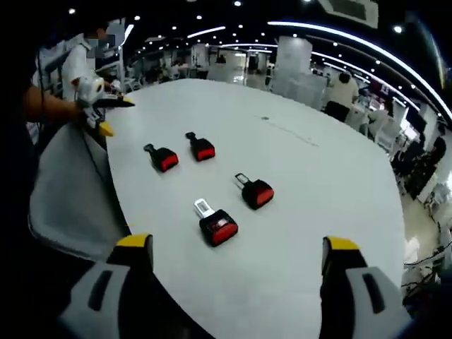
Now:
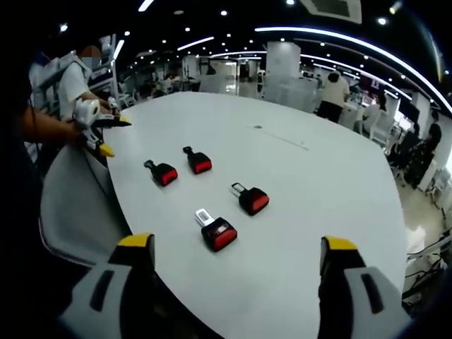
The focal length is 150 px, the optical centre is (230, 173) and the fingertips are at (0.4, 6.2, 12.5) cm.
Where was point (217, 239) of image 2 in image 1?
[216, 233]
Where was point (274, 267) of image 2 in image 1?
[277, 265]
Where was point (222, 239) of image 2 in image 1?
[221, 233]
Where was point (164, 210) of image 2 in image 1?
[162, 198]
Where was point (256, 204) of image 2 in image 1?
[260, 198]
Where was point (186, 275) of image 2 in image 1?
[181, 267]
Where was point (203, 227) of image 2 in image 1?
[201, 219]
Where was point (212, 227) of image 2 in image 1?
[211, 219]
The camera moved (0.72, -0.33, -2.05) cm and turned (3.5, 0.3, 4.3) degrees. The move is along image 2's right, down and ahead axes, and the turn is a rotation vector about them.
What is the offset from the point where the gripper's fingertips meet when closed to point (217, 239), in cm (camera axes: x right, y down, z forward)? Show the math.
Same point in image 1: (216, 233)
Lens distortion: small
Corrected for the turn = (216, 233) rotated by (-3.5, -0.3, -4.3) degrees = (220, 245)
Parallax in y = 245 - 239 = 6 px, too small to triangulate
Depth ~ 22.4 cm
Right of the camera ~ -2.2 cm
Down from the camera ~ 10.7 cm
Offset = (right, down, depth) - fingertips = (-2.2, 10.7, 22.4) - (0.4, 6.2, 12.5) = (-2.6, 4.5, 9.9) cm
Between the fingers? no
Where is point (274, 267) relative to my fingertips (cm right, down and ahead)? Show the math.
Same point in image 1: (277, 265)
Lens distortion: noticeable, but triangulation still works here
Corrected for the turn = (277, 265) rotated by (-3.5, -0.3, -4.3) degrees = (285, 274)
Parallax in x = 285 - 274 = 11 px
Pixels from centre = 285 - 230 = 55 px
Depth = (focal length * move right - pixels from centre * move ahead) / parallax = (150 * 0.72 - 55 * (-2.05)) / 11 = (108 - (-112.75)) / 11 = 220.75 / 11 = 20.1 cm
Right of the camera ~ 7.1 cm
Down from the camera ~ 15.4 cm
Offset = (right, down, depth) - fingertips = (7.1, 15.4, 20.1) - (0.4, 6.2, 12.5) = (6.7, 9.2, 7.6) cm
Between the fingers? no
